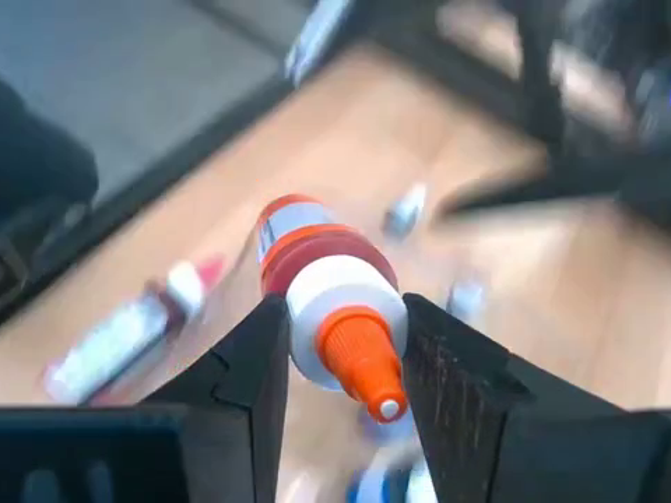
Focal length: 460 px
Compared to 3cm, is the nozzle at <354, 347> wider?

No

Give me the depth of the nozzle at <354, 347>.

Roughly 8.7cm

